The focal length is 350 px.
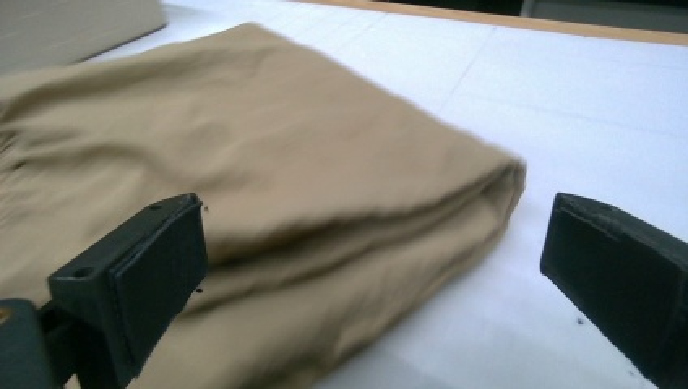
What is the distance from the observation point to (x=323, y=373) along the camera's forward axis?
0.364 feet

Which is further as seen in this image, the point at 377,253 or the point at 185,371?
the point at 377,253

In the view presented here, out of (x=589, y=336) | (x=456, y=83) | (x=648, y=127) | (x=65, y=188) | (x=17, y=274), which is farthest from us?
(x=456, y=83)

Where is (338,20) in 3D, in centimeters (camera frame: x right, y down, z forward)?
(-0.6, -19.5, 39.5)

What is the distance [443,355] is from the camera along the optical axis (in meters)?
0.128

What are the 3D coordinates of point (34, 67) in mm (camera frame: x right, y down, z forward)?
(-277, -114, 315)

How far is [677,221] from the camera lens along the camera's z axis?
168mm

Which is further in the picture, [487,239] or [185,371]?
[487,239]

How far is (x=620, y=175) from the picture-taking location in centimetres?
19.2

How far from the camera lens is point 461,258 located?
15.3cm

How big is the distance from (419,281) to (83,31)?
39.2 cm

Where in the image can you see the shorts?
(284, 162)

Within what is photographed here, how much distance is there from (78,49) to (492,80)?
38.2 cm

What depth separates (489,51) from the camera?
0.315 meters

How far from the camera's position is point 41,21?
0.308 metres

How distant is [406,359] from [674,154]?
0.663 ft

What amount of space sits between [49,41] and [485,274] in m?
0.406

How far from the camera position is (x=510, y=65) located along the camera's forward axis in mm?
292
